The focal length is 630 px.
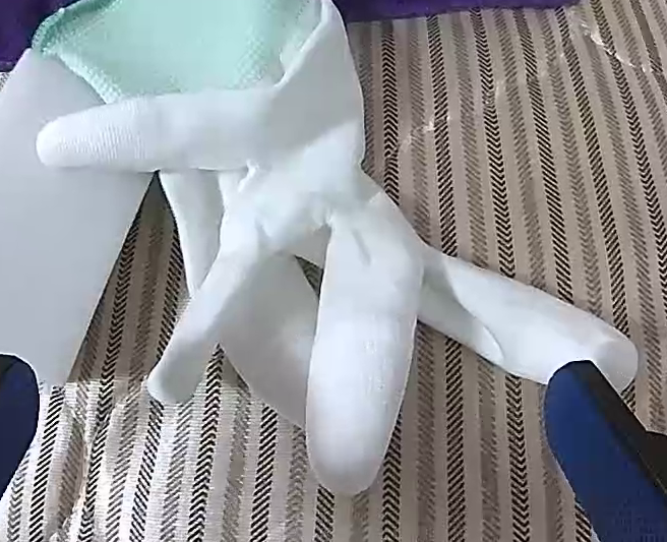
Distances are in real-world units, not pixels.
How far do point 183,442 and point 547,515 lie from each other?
9.6 centimetres

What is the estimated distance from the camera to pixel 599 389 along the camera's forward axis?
0.099m

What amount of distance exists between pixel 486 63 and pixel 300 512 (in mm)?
147

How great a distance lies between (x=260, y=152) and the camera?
0.152 meters

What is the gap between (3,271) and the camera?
0.464ft

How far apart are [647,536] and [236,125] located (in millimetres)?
123

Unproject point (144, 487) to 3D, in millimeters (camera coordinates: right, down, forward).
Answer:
(-49, 59, 156)

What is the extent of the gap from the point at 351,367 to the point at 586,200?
90 millimetres

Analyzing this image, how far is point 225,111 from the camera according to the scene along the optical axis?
0.476 feet

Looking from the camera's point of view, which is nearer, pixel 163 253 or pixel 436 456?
pixel 436 456

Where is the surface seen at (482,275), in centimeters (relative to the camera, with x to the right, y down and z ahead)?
(3.8, 0.2, 15.8)

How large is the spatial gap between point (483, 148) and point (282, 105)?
2.58 inches

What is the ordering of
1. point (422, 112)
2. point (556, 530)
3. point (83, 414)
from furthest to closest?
1. point (422, 112)
2. point (83, 414)
3. point (556, 530)

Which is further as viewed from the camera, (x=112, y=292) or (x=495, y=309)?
(x=112, y=292)

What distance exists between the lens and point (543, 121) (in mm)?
184

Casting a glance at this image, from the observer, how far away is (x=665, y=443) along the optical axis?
8.4cm

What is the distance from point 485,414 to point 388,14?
0.440 feet

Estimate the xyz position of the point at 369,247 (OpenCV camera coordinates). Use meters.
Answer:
(0.009, -0.006, 0.154)

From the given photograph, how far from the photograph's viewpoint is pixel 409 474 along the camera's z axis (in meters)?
0.152

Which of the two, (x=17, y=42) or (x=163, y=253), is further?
(x=17, y=42)

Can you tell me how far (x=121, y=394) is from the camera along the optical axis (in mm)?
167

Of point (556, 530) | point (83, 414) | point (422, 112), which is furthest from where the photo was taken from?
point (422, 112)

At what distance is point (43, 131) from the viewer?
0.475ft
